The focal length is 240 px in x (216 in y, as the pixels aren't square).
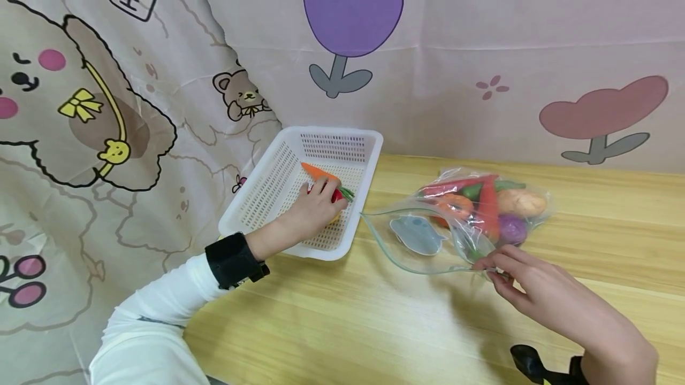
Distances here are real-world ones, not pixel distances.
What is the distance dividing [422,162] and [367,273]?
33.4cm

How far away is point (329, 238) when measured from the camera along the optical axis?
0.512m

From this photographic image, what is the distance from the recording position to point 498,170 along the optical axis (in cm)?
55.7

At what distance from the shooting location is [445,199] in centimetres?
48.4

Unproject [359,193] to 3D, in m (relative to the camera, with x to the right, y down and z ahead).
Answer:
(0.039, 0.002, 0.469)

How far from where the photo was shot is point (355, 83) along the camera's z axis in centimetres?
46.2

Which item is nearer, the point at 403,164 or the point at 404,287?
the point at 404,287

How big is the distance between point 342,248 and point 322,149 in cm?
33.5

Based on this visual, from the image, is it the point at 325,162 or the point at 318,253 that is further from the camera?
the point at 325,162

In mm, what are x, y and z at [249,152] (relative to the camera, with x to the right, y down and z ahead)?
(-241, -121, 661)

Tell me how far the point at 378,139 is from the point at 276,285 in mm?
399

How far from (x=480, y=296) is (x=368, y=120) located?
0.434 meters

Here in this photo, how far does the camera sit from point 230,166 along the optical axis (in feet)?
1.997

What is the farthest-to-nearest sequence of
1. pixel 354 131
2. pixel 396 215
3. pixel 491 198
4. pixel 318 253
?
pixel 354 131, pixel 396 215, pixel 491 198, pixel 318 253

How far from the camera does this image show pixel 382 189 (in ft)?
1.902

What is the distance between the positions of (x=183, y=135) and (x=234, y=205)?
0.573ft

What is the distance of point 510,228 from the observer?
0.425 metres

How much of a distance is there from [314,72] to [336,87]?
5.1 cm

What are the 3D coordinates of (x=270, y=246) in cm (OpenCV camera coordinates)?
(-8.9, 7.7, 31.9)

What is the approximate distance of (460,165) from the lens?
1.868 feet

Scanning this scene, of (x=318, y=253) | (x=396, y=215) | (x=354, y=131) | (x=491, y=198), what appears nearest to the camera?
(x=318, y=253)

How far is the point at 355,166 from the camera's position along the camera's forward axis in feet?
2.083
